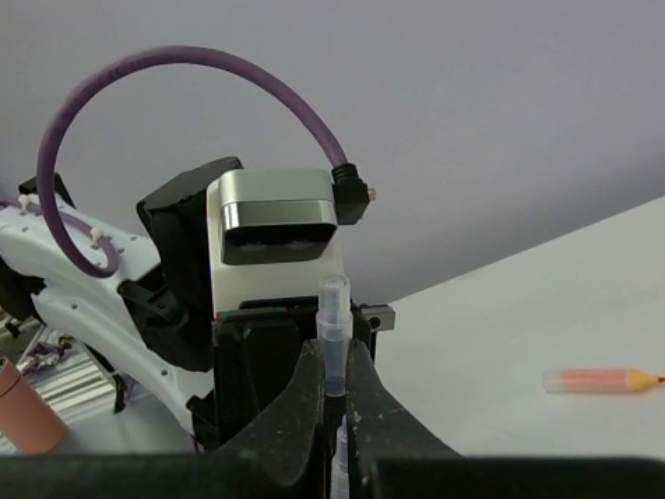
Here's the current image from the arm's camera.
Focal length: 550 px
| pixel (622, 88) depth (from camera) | 27.5 inches |
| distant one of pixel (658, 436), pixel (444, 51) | Pixel (444, 51) |
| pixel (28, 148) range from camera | 26.5 inches |
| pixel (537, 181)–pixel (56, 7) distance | 24.3 inches |
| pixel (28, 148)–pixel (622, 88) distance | 29.3 inches |
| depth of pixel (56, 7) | 24.0 inches |
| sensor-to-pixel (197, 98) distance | 26.1 inches |
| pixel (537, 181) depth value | 29.3 inches |
